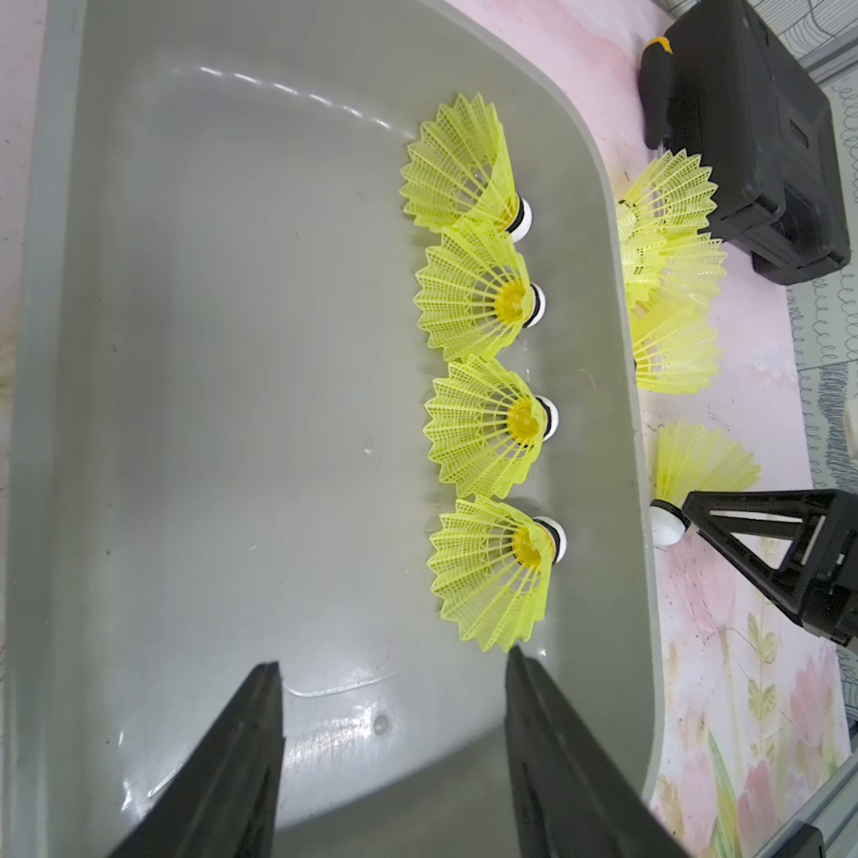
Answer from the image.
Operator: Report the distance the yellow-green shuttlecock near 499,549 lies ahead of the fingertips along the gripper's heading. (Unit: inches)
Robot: Around 5.6 in
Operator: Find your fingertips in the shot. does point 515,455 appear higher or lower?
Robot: Higher
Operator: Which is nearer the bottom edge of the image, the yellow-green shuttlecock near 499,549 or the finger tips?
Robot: The finger tips
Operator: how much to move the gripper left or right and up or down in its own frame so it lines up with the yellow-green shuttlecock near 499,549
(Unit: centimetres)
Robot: Right 5.6 cm, down 9.0 cm
